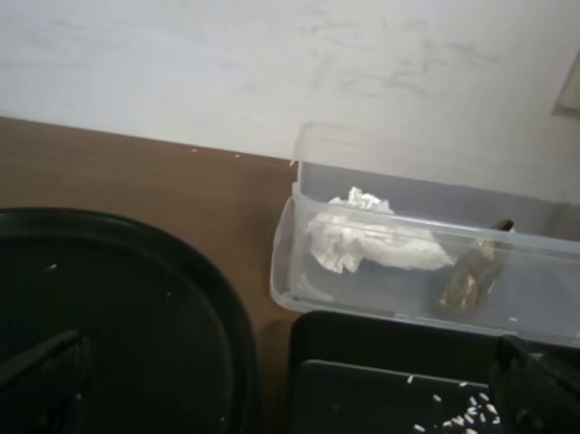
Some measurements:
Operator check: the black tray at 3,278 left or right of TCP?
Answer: left
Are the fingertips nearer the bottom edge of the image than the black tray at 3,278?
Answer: yes
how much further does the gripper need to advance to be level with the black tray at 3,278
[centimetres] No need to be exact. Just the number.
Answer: 21
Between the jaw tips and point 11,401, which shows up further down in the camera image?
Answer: point 11,401
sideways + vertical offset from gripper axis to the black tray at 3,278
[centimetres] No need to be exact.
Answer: 23 to the left and 13 down
